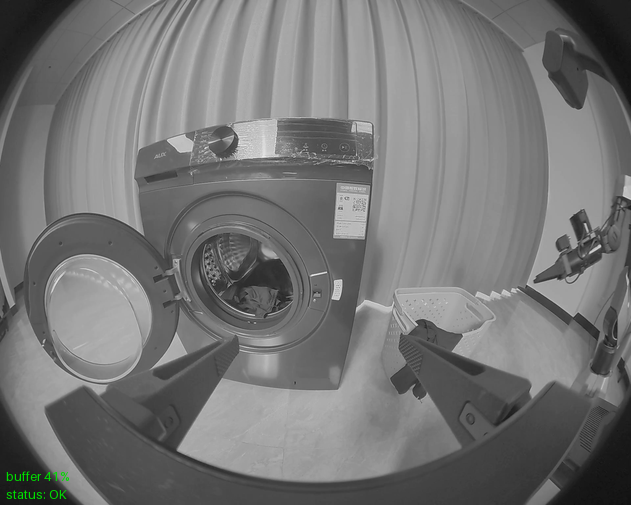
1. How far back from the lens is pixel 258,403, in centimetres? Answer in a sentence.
From the viewpoint of this photo, pixel 258,403 is 48.4 cm away.
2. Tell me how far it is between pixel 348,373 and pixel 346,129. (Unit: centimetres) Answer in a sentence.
In the real scene, pixel 348,373 and pixel 346,129 are separated by 84.3 cm, point to point.
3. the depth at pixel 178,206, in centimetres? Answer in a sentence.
The camera sees pixel 178,206 at a depth of 33.4 cm.
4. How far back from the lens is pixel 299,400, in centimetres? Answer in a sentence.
Pixel 299,400 lies at roughly 51.5 cm from the camera.
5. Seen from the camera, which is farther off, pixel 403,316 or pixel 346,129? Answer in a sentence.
As for pixel 403,316 and pixel 346,129, the farther away is pixel 403,316.
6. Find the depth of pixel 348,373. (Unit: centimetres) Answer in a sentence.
Pixel 348,373 is at a depth of 63.2 cm.
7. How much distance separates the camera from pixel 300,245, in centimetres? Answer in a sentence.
Relative to the camera, pixel 300,245 sits at a depth of 36.8 cm.
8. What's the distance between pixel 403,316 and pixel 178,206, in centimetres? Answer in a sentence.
The distance separating pixel 403,316 and pixel 178,206 is roughly 72.5 cm.
